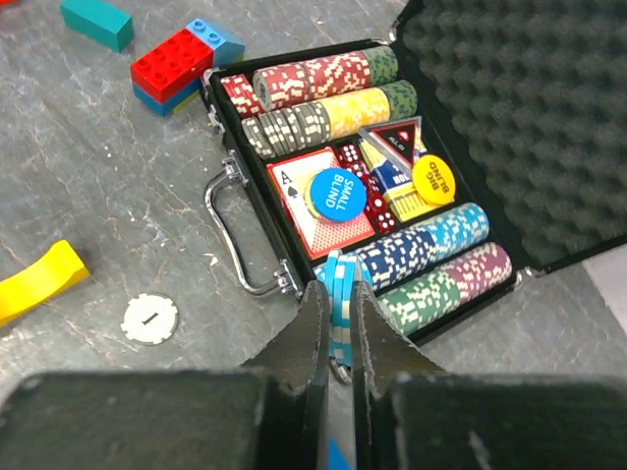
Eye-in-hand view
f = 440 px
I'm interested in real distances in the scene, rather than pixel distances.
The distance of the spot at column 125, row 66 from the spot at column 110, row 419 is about 44 cm.
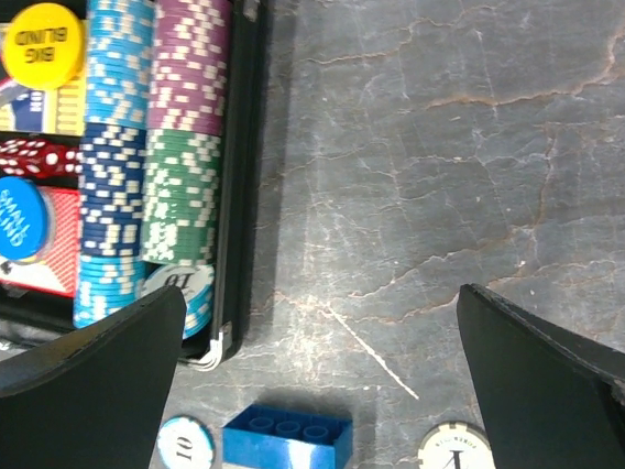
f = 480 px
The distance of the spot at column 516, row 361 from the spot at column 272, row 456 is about 18 cm.
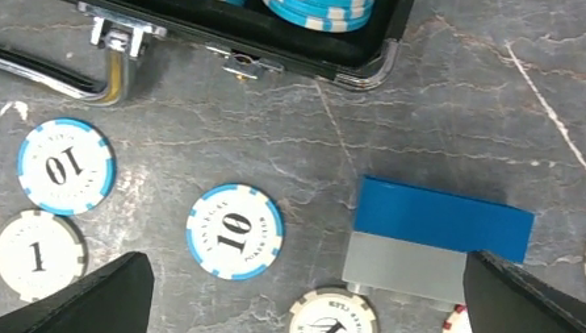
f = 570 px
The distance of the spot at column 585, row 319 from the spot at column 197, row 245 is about 17 cm.
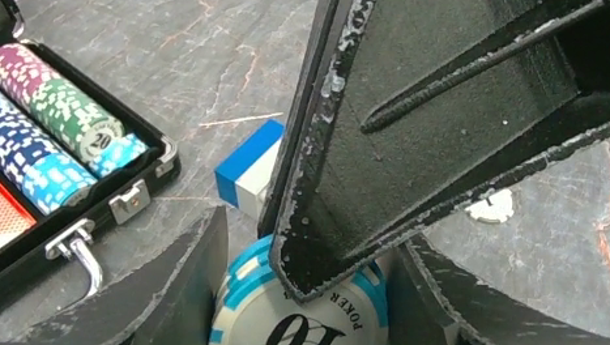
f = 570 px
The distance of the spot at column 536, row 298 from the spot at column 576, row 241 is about 6 cm.
